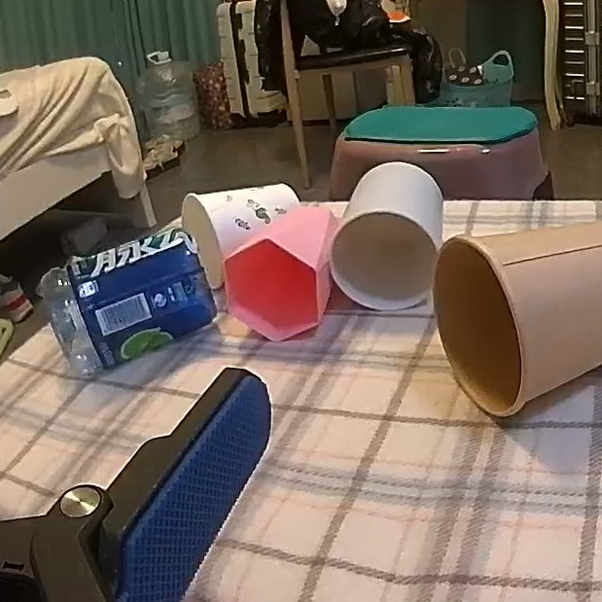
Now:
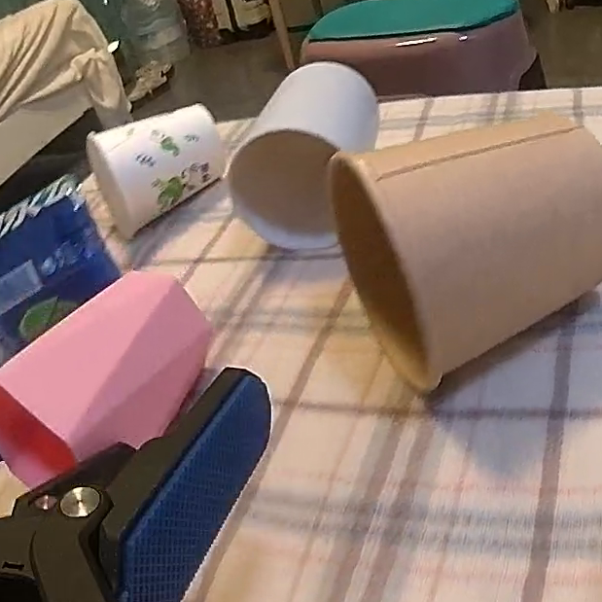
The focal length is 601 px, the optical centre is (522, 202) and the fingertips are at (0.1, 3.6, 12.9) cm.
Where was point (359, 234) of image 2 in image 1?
[465, 298]
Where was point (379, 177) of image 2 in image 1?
[499, 256]
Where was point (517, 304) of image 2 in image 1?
[584, 353]
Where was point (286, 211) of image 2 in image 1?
[371, 278]
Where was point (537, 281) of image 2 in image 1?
[593, 330]
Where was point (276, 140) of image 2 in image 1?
[376, 220]
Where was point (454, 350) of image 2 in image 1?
[539, 383]
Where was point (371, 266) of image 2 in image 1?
[471, 322]
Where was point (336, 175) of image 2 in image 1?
[447, 252]
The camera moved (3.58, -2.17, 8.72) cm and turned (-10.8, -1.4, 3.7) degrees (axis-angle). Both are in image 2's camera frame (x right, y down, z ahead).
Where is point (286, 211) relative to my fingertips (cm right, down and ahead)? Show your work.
In image 1: (371, 278)
Lens distortion: too large to triangulate
Depth by eye ≈ 29.2 cm
Right of the camera ≈ -12.1 cm
Down from the camera ≈ 0.4 cm
Offset = (right, down, depth) − fingertips = (-12.1, 0.4, 29.2) − (0.1, 3.6, 12.9) = (-12.2, -3.2, 16.3) cm
Would the fingertips close on that exact spot? no
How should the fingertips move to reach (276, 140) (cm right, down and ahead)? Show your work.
In image 1: (376, 220)
Lens distortion: too large to triangulate
Depth by eye ≈ 26.4 cm
Right of the camera ≈ -11.5 cm
Down from the camera ≈ -2.9 cm
Offset = (right, down, depth) − fingertips = (-11.5, -2.9, 26.4) − (0.1, 3.6, 12.9) = (-11.6, -6.5, 13.5) cm
Would the fingertips close on that exact spot? no
